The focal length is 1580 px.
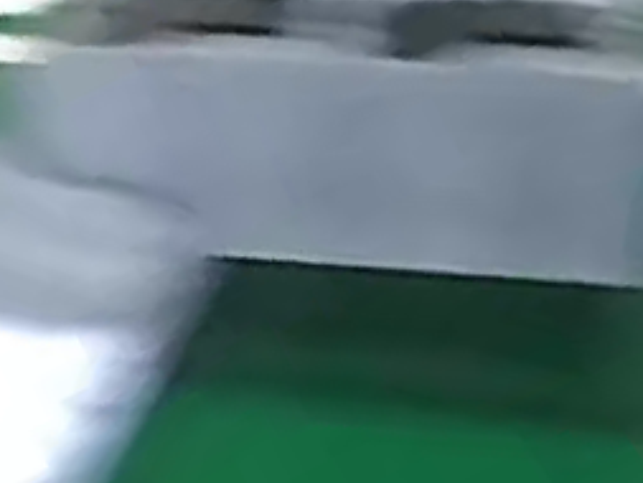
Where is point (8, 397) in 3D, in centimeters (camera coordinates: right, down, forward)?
(-12.0, 6.1, 60.1)

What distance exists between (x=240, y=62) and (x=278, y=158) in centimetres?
4.8

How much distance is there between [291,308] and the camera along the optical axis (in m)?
0.732

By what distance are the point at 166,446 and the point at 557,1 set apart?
0.924ft

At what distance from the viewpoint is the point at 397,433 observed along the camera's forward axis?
731 mm

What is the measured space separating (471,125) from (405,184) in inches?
1.62

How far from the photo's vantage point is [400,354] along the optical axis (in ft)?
2.378

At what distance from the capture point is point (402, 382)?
0.727 meters

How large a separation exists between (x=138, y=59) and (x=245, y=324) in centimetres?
13.2

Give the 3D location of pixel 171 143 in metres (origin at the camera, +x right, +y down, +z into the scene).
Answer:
(-0.069, -0.045, 0.724)

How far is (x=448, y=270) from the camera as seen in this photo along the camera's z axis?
0.728 meters

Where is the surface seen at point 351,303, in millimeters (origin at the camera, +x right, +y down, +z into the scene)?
(13, 28, 727)

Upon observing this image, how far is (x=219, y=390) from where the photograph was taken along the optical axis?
29.26 inches

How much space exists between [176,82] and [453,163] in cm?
12.8

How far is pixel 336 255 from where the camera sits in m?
0.736

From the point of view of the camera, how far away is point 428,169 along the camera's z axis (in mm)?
710

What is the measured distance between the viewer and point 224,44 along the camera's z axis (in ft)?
2.341

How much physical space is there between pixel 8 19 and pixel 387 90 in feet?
0.755
